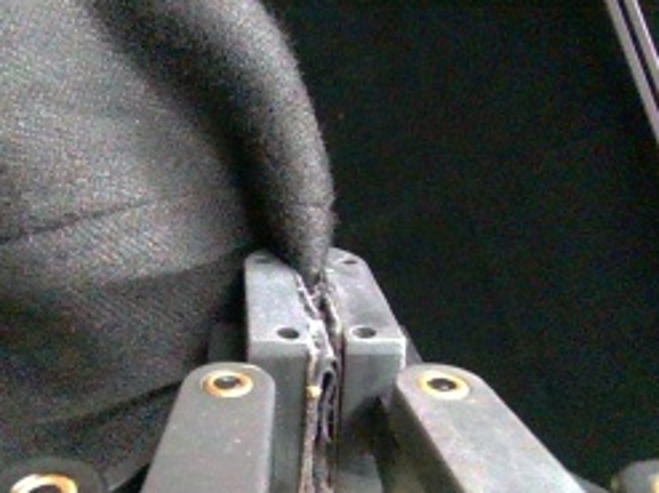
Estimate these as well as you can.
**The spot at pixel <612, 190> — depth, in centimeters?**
Roughly 114.5cm from the viewpoint.

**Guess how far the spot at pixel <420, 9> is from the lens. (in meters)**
I'd say 1.217m.

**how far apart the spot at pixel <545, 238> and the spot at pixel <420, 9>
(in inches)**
Around 20.6in.

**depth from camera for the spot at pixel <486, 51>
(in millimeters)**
Roughly 1186mm from the viewpoint.

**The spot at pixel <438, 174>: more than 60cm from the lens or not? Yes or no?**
Yes

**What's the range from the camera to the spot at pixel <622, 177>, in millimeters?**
Roughly 1135mm.

